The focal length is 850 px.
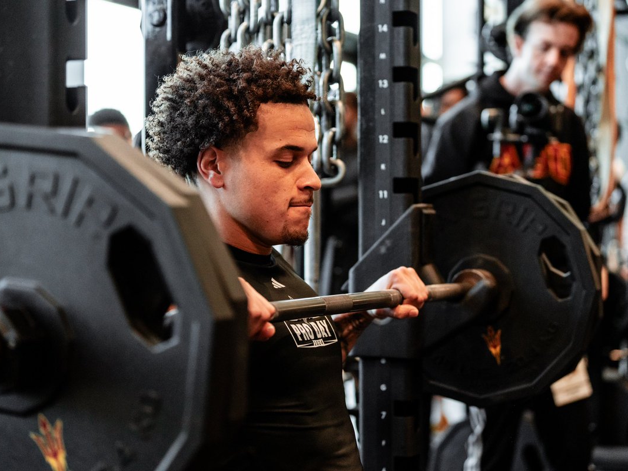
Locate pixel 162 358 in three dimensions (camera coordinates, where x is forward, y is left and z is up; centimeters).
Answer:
(66, 12, -10)

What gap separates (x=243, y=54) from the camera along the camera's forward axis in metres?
1.29

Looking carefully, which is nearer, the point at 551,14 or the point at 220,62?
the point at 220,62

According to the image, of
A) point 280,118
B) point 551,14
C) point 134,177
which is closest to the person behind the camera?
point 134,177

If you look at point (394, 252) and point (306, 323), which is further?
point (394, 252)

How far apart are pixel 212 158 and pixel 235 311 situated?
63 centimetres

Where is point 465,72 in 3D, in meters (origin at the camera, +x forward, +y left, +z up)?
(6.05, -1.08, 1.16)

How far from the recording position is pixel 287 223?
1224mm

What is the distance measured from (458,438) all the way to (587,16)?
1.48 metres

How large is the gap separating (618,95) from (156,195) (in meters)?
8.18

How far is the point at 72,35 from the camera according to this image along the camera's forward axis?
106 cm

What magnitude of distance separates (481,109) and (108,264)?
202cm

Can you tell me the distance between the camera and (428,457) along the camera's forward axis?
2.94 meters

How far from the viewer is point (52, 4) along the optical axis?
104 centimetres

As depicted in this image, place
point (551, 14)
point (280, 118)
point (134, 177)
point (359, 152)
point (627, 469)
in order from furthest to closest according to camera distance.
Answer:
point (627, 469) → point (551, 14) → point (359, 152) → point (280, 118) → point (134, 177)

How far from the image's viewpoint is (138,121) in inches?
60.2

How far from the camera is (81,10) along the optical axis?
107 cm

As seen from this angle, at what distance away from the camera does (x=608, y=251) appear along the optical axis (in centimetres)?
503

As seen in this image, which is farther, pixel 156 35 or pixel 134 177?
pixel 156 35

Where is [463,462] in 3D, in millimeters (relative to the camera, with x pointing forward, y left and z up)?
(2965, -522, -793)

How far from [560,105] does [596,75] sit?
4.29ft

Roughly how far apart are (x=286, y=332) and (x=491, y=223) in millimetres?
762

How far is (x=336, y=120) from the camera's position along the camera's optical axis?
1656 millimetres
